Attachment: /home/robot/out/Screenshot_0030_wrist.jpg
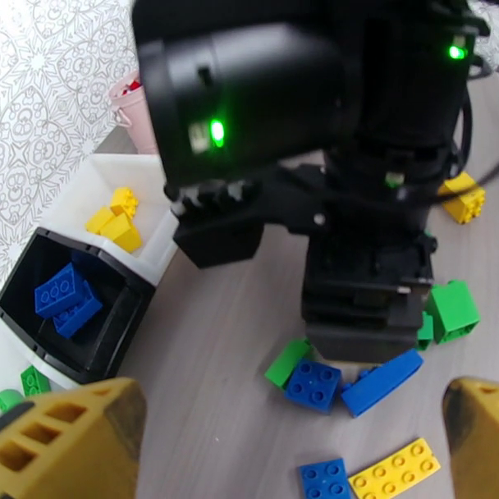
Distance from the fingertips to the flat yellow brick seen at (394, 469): 17.9 cm.
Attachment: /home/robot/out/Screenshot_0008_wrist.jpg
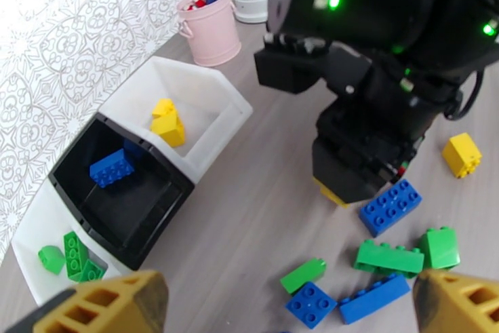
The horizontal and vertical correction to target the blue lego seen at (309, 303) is 1.9 cm right and 12.1 cm down.
